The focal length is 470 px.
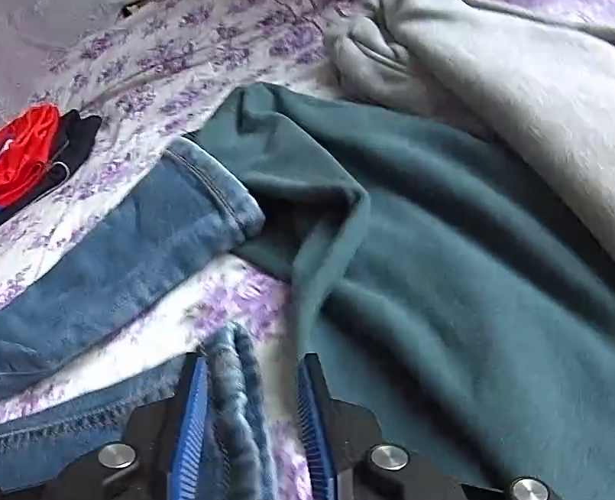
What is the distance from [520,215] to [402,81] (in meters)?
0.151

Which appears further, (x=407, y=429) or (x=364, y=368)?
(x=364, y=368)

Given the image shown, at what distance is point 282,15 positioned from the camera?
0.613 meters

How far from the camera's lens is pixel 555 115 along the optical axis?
0.559 feet

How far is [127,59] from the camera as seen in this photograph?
0.668 metres

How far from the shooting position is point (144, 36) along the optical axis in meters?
0.680

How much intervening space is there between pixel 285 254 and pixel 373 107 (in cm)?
12.3

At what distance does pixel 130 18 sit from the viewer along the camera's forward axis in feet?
2.226

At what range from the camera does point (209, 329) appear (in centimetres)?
21.1

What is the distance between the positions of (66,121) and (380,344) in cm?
61.0

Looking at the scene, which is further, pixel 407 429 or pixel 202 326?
pixel 202 326

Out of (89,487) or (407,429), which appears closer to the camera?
(89,487)

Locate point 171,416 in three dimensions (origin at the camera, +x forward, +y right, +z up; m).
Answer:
(0.090, -0.027, -0.034)

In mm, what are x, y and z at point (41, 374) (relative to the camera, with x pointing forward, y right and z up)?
(223, -144, -69)

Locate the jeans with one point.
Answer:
[64,264]

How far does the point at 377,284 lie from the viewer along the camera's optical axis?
176 mm

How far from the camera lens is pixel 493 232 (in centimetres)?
17.1

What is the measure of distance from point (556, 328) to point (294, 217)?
14.0 cm
